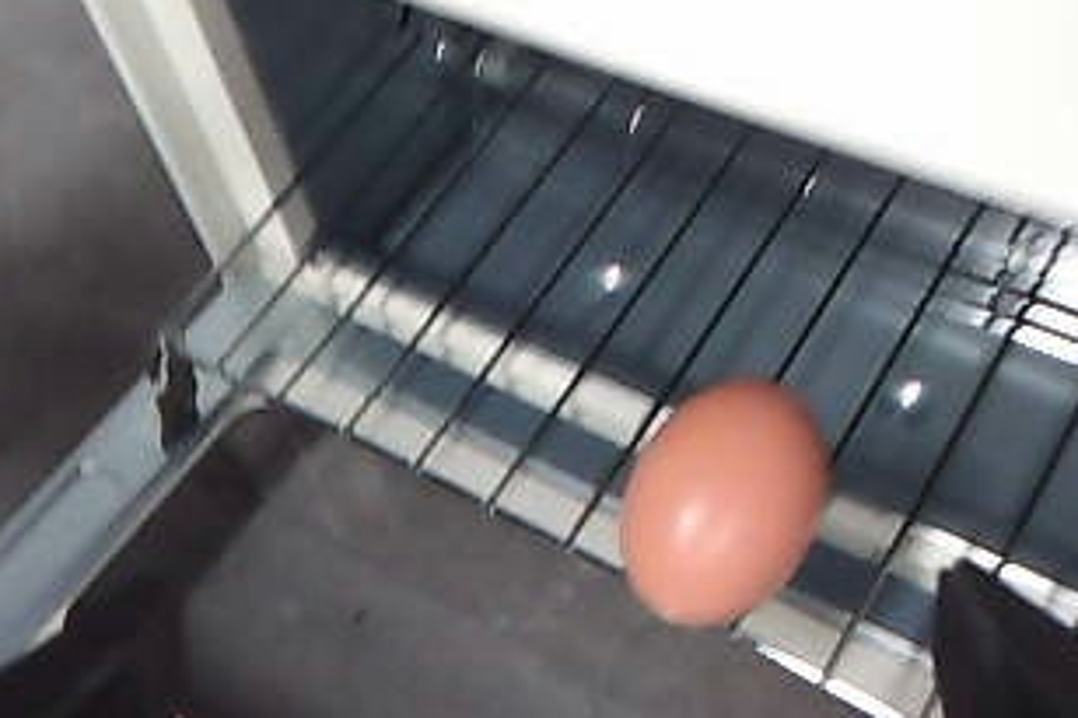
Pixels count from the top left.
The egg near (x=726, y=492) measures 4 cm across.
Along its longest axis, the egg near (x=726, y=492) measures 6 cm.
